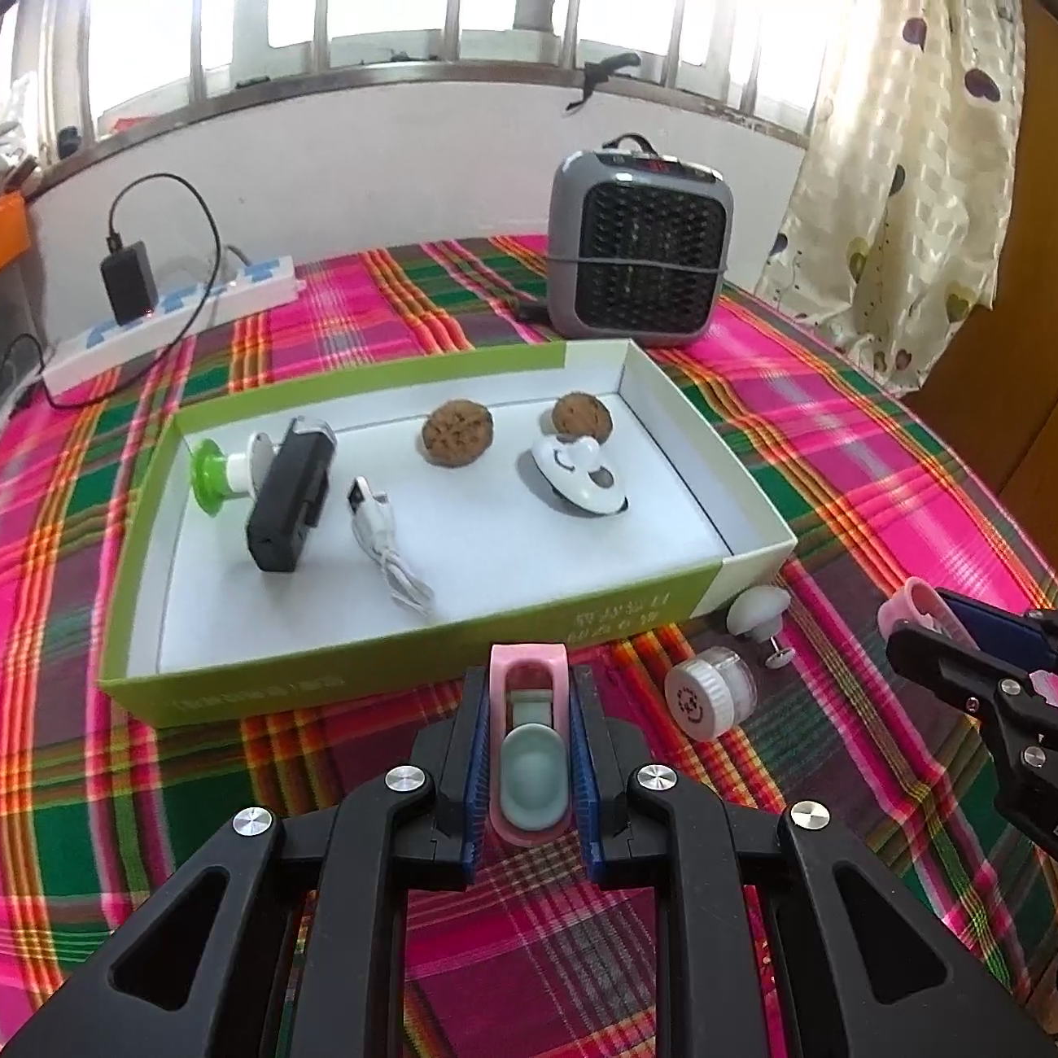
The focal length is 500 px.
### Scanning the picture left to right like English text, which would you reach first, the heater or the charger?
the charger

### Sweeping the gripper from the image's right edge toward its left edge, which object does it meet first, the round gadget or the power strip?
the round gadget

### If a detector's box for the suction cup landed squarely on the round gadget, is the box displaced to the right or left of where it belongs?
right

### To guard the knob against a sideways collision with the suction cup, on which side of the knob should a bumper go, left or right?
left

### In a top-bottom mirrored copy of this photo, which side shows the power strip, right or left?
left

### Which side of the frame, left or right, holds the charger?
left

